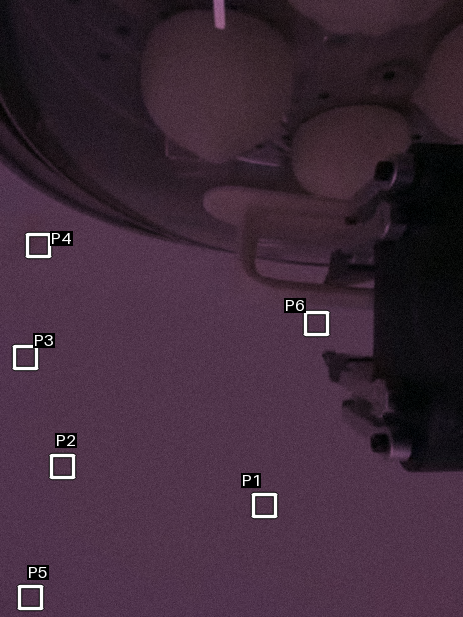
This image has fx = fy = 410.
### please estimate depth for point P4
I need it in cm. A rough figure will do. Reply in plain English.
54 cm or so.

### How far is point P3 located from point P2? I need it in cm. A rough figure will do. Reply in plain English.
It's about 15 cm.

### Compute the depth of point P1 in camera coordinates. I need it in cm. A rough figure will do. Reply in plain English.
Its depth is about 49 cm.

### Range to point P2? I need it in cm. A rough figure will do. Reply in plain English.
I'd say 51 cm.

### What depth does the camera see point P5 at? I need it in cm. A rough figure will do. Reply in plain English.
Estimated at 48 cm.

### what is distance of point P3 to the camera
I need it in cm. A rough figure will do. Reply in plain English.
About 52 cm from the camera.

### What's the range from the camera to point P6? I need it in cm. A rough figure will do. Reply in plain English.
Somewhere near 52 cm.

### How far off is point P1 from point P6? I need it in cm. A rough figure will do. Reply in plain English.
Around 23 cm.

